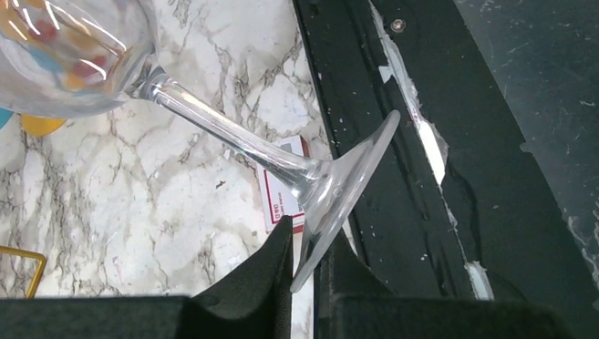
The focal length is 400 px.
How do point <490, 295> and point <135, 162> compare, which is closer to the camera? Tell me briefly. That would be point <490, 295>.
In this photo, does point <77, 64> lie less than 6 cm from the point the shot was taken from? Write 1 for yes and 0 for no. 0
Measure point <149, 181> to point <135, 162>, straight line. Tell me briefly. My estimate is 2.8 cm.
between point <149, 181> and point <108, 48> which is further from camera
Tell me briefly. Point <149, 181> sits farther back.
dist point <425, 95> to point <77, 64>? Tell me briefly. approx 22.5 cm
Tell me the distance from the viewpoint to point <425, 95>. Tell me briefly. The depth is 28.4 cm.
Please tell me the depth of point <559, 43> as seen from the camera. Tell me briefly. I'd say 26.3 cm.
